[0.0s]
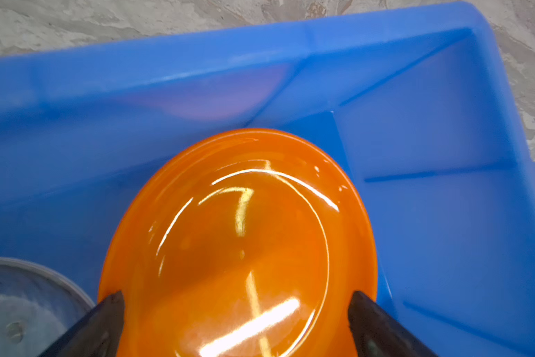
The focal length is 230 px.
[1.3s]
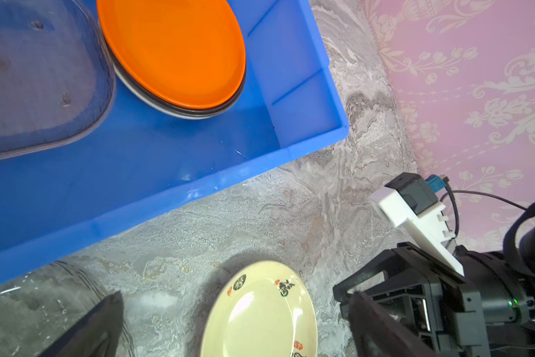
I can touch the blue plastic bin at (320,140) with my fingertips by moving 82 millimetres to the right, 11 millimetres up and 153 millimetres forward.
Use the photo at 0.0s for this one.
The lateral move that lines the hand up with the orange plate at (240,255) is 2 millimetres to the right.
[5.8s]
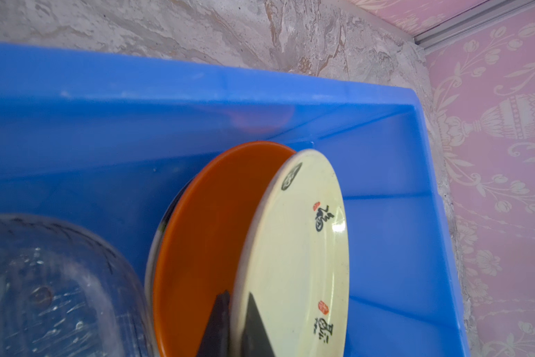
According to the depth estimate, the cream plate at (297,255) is 153 millimetres from the camera.
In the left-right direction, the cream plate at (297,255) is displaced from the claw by 40 millimetres to the right.
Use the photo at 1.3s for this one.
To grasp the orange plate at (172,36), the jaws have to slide left.
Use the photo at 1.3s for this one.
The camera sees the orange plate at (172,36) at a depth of 236 millimetres.
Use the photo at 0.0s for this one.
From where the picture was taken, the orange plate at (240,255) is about 121 millimetres away.
